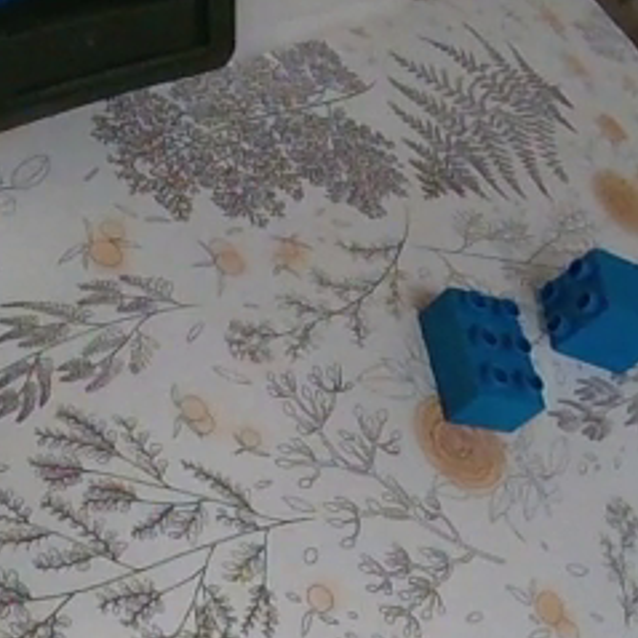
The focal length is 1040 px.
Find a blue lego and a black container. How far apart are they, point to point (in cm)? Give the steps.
Blue lego: pixel (473, 335), depth ≈ 37.1 cm
Black container: pixel (134, 17), depth ≈ 33.4 cm
Offset in the image plane ≈ 15.4 cm
Depth offset = 37.1 - 33.4 = 3.7 cm
Total distance = sqrt(offset in the image plane^2 + depth offset^2) = sqrt(15.4^2 + 3.7^2) = 15.8 cm
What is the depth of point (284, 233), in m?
0.384
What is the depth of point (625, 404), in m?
0.430
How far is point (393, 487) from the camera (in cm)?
34.7
